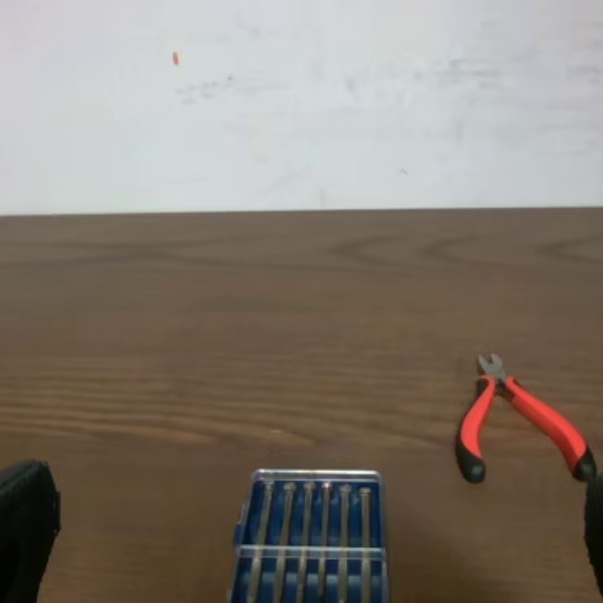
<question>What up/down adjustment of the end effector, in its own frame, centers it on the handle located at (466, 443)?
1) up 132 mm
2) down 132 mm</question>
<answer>2)</answer>
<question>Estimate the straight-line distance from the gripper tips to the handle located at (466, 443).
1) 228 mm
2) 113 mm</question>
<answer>1)</answer>
